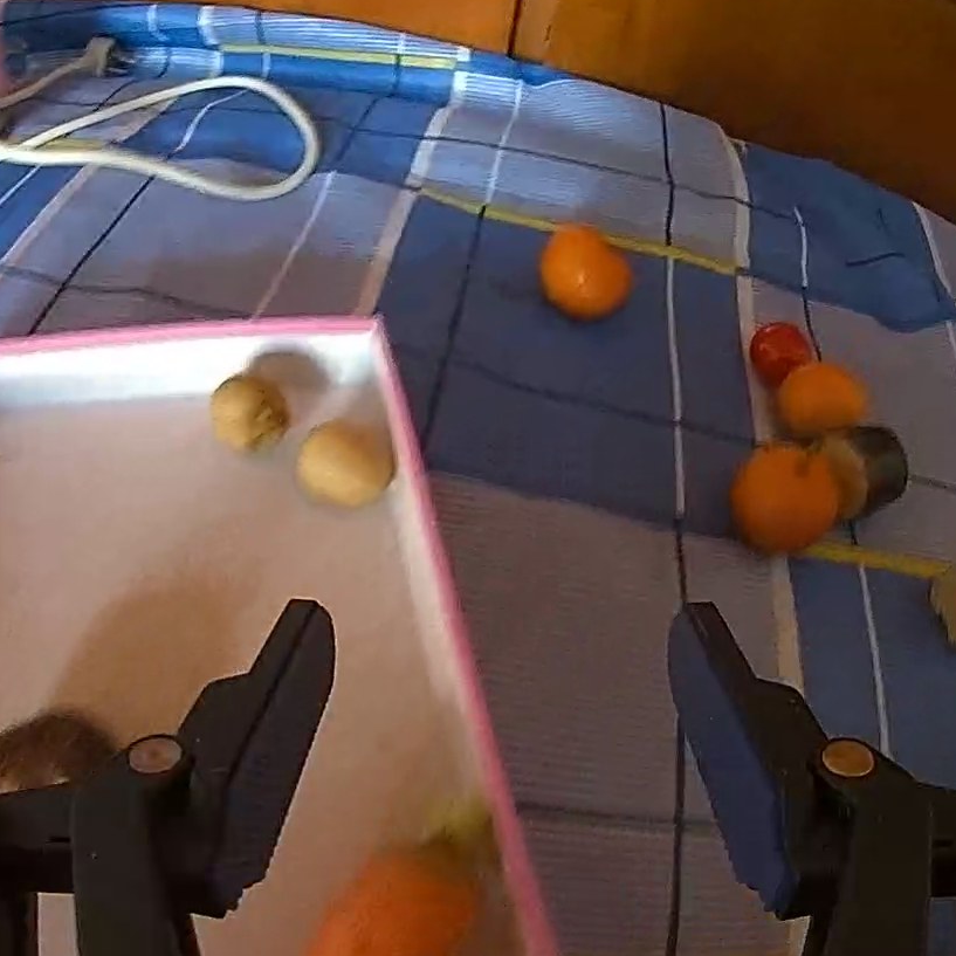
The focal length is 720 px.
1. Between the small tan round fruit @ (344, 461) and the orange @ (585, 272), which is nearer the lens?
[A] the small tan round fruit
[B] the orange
A
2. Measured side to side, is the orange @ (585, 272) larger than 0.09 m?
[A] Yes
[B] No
B
